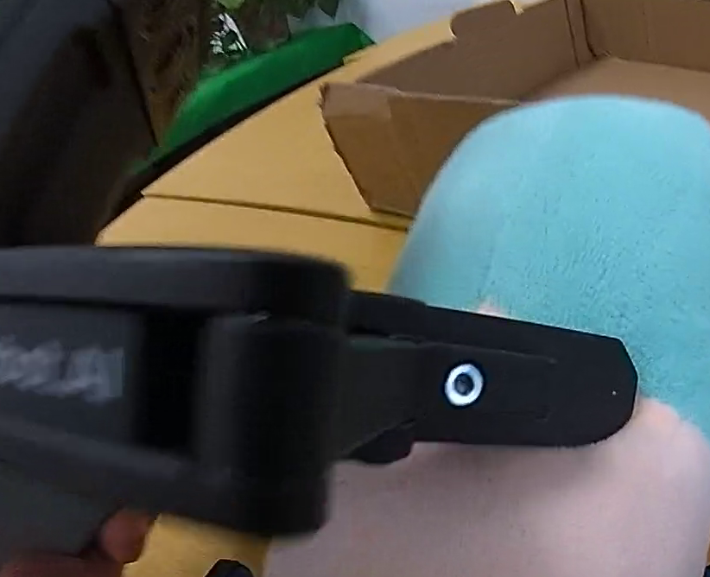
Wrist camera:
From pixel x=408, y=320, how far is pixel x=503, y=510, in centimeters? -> Approx. 4.0 centimeters.
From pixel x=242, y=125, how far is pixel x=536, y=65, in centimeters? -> Approx. 37.6 centimeters.
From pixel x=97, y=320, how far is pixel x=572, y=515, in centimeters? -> Approx. 7.9 centimeters.
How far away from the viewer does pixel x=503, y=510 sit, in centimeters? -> Approx. 8.4 centimeters.
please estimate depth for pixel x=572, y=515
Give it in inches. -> Approx. 3.1 inches.
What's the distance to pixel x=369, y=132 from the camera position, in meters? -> Approx. 0.271 meters.
